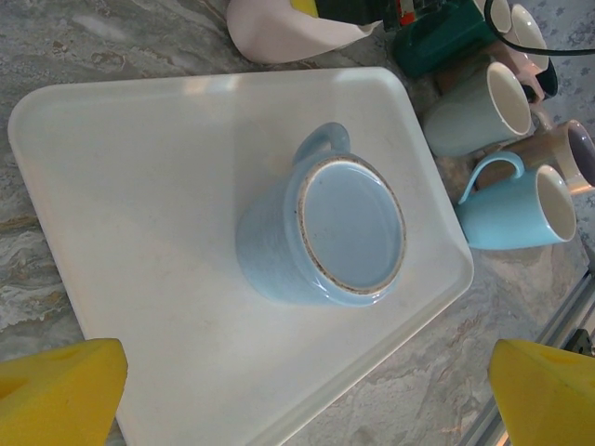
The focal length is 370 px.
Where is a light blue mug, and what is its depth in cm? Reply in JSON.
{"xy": [321, 237], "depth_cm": 21.6}
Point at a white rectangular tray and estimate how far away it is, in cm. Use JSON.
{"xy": [143, 171], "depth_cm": 24.9}
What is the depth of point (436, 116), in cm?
41.2
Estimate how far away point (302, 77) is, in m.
0.348
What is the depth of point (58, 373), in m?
0.071
